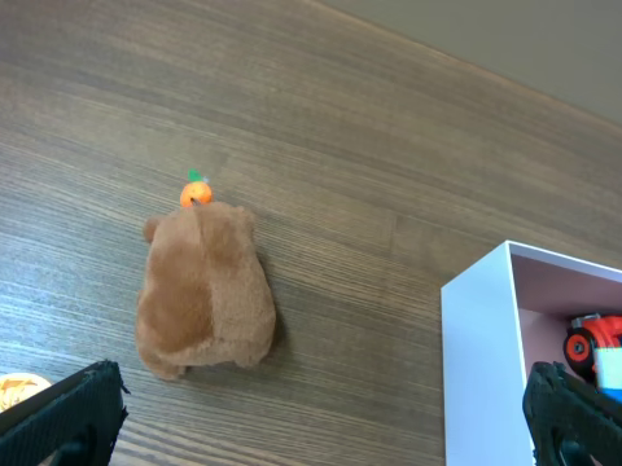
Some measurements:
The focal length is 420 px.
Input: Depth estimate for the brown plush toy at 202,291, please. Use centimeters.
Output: approximately 21.9 cm
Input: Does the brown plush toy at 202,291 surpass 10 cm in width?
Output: no
